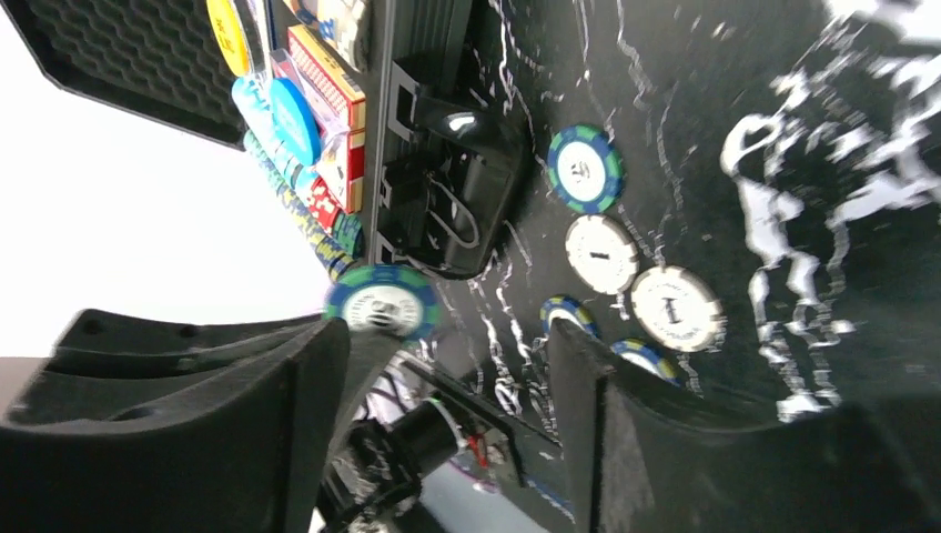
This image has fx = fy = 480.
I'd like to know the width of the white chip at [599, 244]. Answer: Width-wise, the white chip at [599, 244] comes in at 3.8 cm.
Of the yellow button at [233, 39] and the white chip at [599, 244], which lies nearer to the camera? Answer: Out of the yellow button at [233, 39] and the white chip at [599, 244], closest to the camera is the white chip.
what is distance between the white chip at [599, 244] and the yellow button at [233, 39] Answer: Measured point to point, the white chip at [599, 244] and the yellow button at [233, 39] are 26.1 cm apart.
